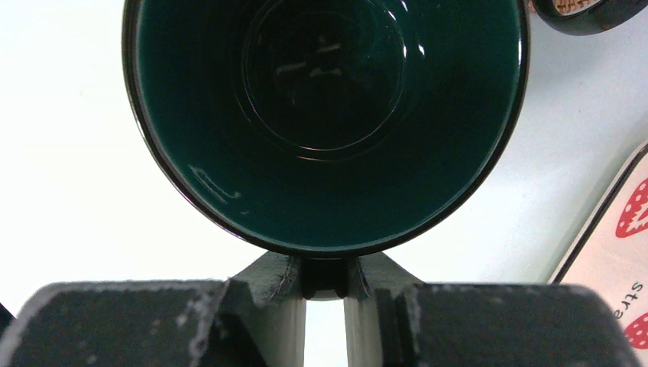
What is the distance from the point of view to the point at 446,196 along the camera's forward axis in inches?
3.82

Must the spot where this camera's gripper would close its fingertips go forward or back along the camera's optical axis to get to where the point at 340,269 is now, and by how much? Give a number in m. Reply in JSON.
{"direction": "back", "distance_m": 0.041}

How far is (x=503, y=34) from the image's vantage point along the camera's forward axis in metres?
0.091

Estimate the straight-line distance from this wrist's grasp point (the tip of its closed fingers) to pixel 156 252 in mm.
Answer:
128

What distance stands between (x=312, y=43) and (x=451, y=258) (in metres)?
0.187

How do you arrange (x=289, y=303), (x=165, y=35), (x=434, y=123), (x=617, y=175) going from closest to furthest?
(x=289, y=303), (x=165, y=35), (x=434, y=123), (x=617, y=175)

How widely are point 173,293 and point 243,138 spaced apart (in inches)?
4.01

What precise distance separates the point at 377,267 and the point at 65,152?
7.64 inches

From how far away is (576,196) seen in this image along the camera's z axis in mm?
252

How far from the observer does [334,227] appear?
0.105 meters

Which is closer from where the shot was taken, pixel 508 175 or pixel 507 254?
pixel 508 175

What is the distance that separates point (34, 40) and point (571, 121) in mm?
334

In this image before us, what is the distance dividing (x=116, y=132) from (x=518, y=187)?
270 mm

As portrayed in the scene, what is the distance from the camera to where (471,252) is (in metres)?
0.250

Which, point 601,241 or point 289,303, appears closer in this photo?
point 289,303

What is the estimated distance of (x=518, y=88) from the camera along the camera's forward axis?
3.56 inches

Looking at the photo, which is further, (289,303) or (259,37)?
(259,37)

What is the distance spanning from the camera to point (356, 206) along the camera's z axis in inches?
4.55

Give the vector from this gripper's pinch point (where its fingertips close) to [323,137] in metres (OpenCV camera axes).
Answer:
(-0.001, -0.039, 0.004)

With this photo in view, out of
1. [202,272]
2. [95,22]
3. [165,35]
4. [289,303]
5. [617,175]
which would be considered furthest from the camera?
[617,175]

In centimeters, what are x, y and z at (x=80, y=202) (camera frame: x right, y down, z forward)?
(-14.7, 1.0, 19.4)

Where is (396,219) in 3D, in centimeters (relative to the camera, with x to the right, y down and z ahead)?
(2.2, 1.1, 10.1)

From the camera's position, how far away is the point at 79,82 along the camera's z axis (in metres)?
0.177

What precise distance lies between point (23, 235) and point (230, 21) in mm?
185

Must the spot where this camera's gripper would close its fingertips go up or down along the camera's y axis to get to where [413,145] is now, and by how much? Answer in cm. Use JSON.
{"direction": "up", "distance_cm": 3.3}

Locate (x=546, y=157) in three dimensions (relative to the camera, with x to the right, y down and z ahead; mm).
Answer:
(161, -20, 238)

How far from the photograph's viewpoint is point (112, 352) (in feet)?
0.098
